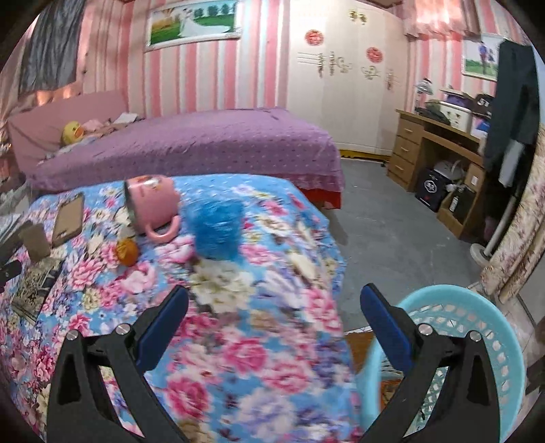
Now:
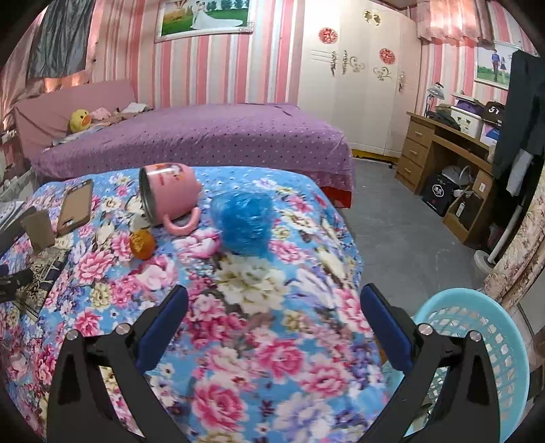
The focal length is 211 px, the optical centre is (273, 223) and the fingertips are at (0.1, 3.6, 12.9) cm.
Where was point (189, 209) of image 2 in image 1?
[170, 217]
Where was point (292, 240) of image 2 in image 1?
[264, 243]
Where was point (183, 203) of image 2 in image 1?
[163, 213]
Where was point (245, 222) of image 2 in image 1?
[212, 228]
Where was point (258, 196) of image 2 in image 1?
[227, 203]
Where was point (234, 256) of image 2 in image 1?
[206, 260]
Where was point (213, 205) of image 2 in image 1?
[187, 213]
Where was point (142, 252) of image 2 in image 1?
[126, 259]
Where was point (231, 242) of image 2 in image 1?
[201, 247]
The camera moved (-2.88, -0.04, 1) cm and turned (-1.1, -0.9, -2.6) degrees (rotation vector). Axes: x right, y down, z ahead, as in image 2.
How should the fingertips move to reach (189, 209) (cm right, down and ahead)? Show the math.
Same point in image 1: (170, 217)
Lens distortion: too large to triangulate
Depth by eye ≈ 25.4 cm
Right of the camera ≈ -10.7 cm
Down from the camera ≈ -1.9 cm
Offset = (right, down, depth) - fingertips = (-10.7, -1.9, 25.4) - (0.1, 3.6, 12.9) = (-10.8, -5.5, 12.5) cm
Is that point where the fingertips would close? no
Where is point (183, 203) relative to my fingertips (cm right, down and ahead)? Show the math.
Same point in image 1: (163, 213)
Lens distortion: too large to triangulate
Depth by eye ≈ 23.8 cm
Right of the camera ≈ -10.9 cm
Down from the camera ≈ -2.5 cm
Offset = (right, down, depth) - fingertips = (-10.9, -2.5, 23.8) - (0.1, 3.6, 12.9) = (-11.0, -6.1, 10.9) cm
Is that point where the fingertips would close? no
